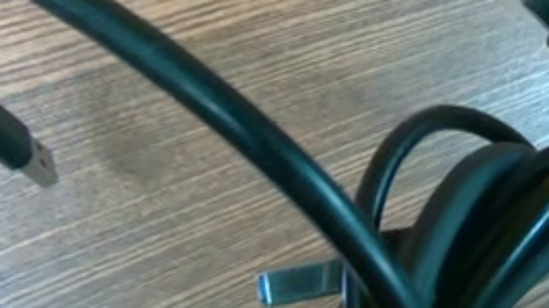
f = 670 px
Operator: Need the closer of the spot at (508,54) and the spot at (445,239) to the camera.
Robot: spot at (445,239)
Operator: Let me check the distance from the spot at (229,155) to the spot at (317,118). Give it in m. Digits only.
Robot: 0.034
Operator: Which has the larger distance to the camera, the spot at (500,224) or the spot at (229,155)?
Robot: spot at (229,155)
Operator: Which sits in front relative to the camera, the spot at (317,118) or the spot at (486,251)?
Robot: spot at (486,251)
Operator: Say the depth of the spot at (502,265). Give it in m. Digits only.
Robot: 0.084
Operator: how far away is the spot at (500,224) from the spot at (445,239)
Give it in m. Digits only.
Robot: 0.009
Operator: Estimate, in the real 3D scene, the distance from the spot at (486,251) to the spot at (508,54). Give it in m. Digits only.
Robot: 0.196
